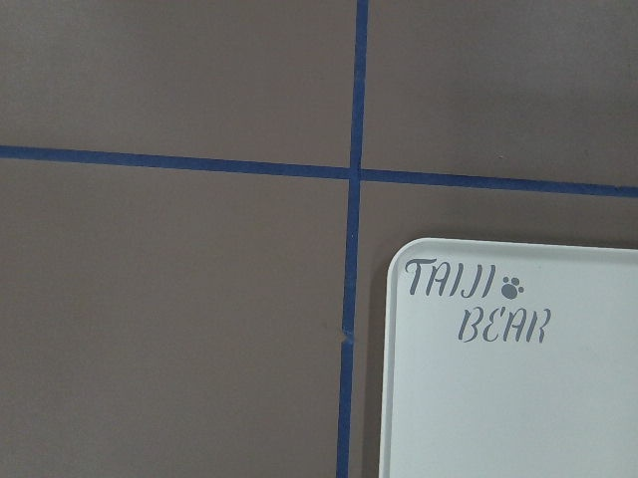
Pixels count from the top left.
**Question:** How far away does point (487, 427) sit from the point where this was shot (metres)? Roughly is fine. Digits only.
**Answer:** 0.39

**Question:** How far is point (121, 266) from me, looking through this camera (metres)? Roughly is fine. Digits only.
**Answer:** 0.37

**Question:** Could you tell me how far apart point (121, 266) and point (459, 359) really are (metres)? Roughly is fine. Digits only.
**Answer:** 0.29

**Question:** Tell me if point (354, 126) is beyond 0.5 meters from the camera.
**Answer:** No

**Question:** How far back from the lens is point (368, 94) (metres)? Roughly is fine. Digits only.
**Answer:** 0.39

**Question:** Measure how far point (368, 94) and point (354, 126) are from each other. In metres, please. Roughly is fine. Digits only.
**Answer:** 0.03

